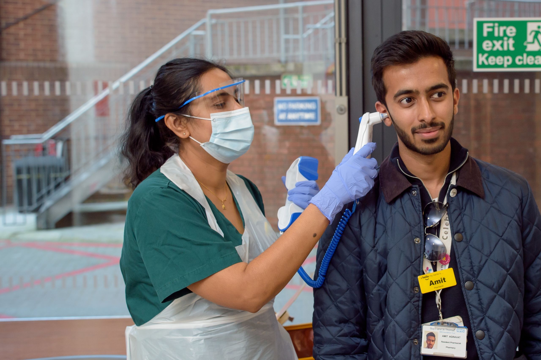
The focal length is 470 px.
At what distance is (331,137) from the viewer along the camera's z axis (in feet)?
9.03

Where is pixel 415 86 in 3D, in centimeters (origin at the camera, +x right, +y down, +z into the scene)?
(43, -27, 139)

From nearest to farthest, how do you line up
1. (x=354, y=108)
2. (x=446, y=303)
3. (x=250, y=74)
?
(x=446, y=303) → (x=354, y=108) → (x=250, y=74)

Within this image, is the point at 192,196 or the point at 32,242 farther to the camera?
the point at 32,242

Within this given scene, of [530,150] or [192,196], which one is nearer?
[192,196]

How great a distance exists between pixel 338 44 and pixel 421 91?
105 cm

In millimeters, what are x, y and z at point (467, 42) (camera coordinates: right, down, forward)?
(1063, -746, 2547)

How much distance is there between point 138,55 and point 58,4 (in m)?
0.63

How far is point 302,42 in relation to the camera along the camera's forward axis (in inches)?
113

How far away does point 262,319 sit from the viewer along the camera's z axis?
1.65 metres

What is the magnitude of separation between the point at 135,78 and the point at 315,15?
1235mm

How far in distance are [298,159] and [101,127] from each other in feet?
6.35

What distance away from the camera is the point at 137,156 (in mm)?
1827

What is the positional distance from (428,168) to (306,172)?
1.63 ft

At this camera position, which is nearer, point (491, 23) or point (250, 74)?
point (491, 23)

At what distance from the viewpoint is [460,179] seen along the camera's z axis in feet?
4.56

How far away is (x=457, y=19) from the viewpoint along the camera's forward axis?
2551 mm

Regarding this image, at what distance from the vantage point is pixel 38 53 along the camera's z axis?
10.2 feet

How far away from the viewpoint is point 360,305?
1418 millimetres

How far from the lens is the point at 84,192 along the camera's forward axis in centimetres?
330

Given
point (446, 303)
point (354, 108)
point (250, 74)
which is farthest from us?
point (250, 74)

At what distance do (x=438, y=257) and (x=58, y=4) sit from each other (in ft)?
9.65

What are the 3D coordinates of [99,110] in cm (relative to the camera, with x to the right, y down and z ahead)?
(-115, -47, 317)
